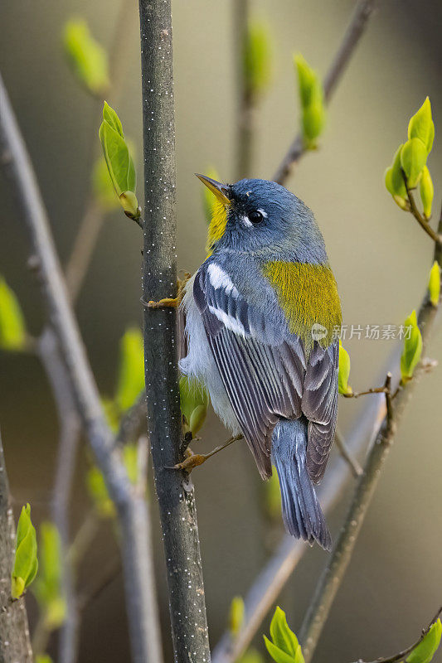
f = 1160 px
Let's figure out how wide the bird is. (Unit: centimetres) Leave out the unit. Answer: 4.1
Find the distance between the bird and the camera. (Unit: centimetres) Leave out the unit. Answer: 30.3
